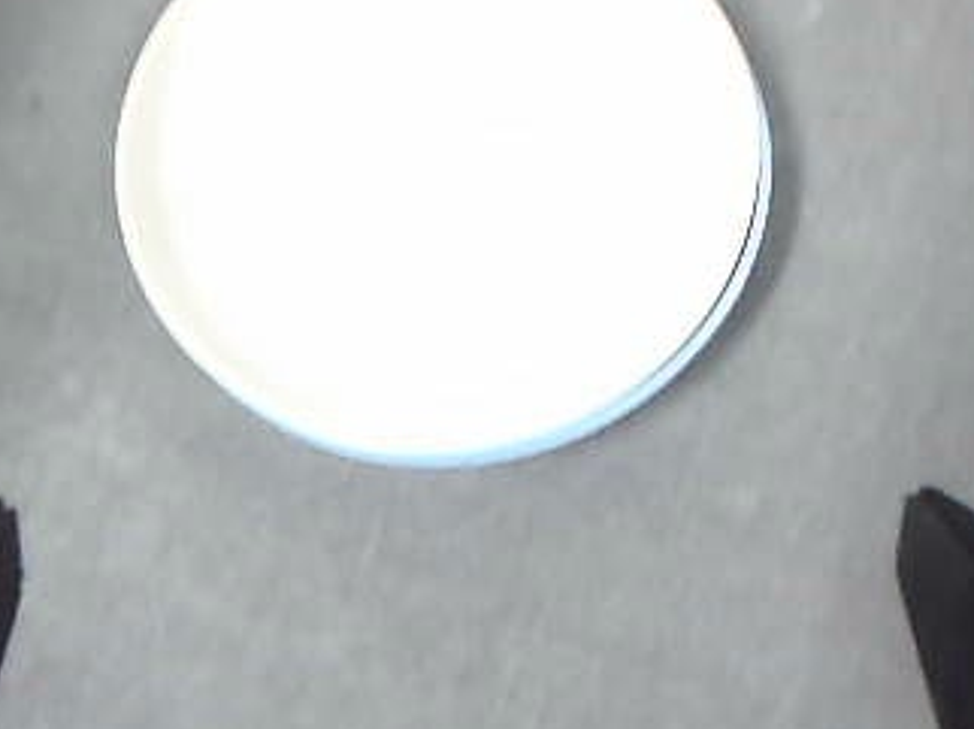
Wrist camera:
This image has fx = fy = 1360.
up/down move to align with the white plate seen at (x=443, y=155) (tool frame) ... Down by 0.077 m
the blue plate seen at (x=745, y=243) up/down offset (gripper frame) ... Down by 0.086 m
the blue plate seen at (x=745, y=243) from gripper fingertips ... 0.302 m
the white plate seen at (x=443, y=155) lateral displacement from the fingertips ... Left by 0.006 m
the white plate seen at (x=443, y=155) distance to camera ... 0.461 m
